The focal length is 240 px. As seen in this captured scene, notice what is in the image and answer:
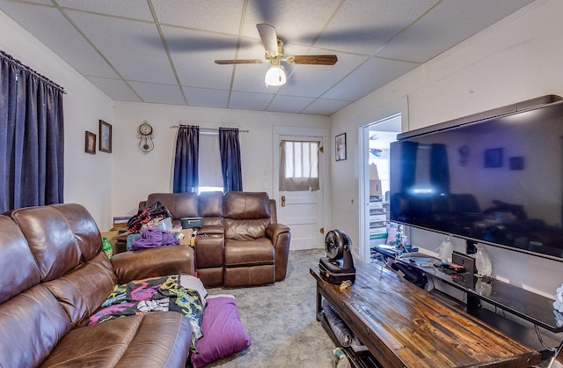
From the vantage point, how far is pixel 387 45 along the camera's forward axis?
2.12 m

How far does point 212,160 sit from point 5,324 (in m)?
3.14

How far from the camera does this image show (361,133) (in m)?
3.49

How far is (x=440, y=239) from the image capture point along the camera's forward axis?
229 cm

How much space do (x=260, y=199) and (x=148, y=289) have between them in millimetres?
2033

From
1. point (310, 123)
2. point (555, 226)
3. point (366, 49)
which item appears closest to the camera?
point (555, 226)

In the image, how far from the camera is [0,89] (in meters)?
1.65

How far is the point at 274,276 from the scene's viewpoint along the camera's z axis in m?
2.90

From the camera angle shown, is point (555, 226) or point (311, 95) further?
point (311, 95)

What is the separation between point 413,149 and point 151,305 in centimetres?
249

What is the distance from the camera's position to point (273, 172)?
4.23 meters

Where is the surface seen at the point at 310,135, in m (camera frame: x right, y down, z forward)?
(0.53, -0.90, 4.38)

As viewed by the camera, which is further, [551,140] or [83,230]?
[83,230]

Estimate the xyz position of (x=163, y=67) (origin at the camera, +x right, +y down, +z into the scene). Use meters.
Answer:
(-1.26, -1.24, 2.53)

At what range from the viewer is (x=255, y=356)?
1677mm

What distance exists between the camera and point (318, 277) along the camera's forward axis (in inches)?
76.9

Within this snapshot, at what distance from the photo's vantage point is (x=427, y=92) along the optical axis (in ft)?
7.92

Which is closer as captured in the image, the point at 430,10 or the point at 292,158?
the point at 430,10

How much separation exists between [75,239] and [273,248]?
6.14 ft

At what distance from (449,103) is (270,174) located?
108 inches

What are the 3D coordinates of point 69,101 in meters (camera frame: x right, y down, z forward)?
(-2.25, -0.87, 2.52)

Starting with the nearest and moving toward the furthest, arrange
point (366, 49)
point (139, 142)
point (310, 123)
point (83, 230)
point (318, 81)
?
point (83, 230)
point (366, 49)
point (318, 81)
point (139, 142)
point (310, 123)

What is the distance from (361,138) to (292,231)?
2.00 metres
